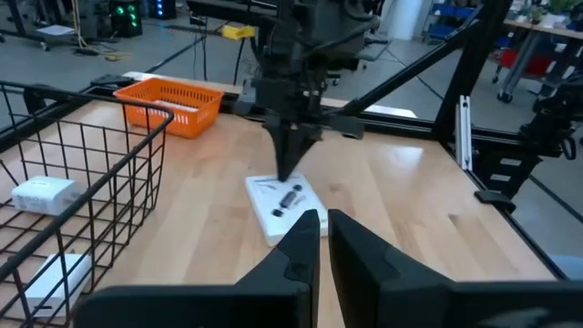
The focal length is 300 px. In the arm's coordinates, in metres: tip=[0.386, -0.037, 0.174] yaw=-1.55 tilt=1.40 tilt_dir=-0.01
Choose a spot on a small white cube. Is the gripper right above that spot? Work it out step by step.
Small white cube: pixel (46, 195)
Spot straight below the gripper: below the image
Offset right in the image ≈ -0.248 m
Offset up in the image ≈ 0.161 m
Image right, in the arm's axes = (cos(yaw), sin(yaw)) = (cos(-1.55), sin(-1.55)) = (0.021, -1.000)
Image up, in the arm's axes = (-sin(yaw), cos(yaw)) = (1.000, 0.021)
Move = offset right · image right + offset up · image up = -0.248 · (0.021, -1.000) + 0.161 · (1.000, 0.021) = (0.156, 0.251) m
Goal = tip + move = (0.386, -0.037) + (0.156, 0.251) = (0.542, 0.214) m
Length of the move = √(0.156² + 0.251²) = 0.296 m
Lined up (within 0.02 m)? 0.296 ≥ 0.02, so no
